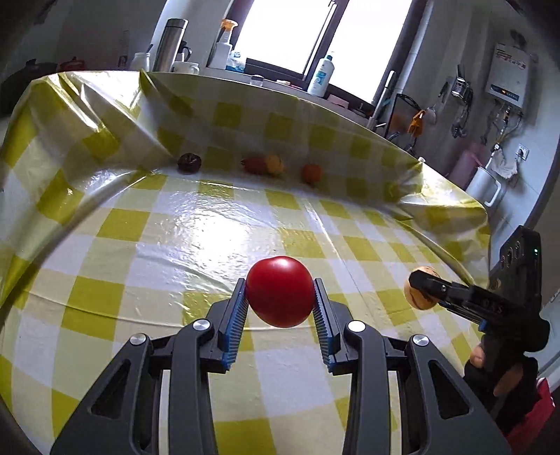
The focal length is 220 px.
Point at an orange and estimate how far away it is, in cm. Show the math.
Location: (312, 174)
Edges: (308, 184), (314, 163)
Size in the image = √((314 - 308)² + (184 - 163)²) = 22 px
True size ≈ 4.9 cm
Distance from the camera = focal length × true size / size in the image = 220 × 4.9 / 22 = 49.0 cm
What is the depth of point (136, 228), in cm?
20.6
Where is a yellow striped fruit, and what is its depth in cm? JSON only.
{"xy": [275, 165], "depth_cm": 42.1}
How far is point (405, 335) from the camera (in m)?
0.208
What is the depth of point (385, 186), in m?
0.536
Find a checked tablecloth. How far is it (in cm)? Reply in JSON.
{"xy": [196, 245], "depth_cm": 22.2}
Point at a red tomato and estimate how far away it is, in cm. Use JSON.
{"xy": [279, 291], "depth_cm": 10.0}
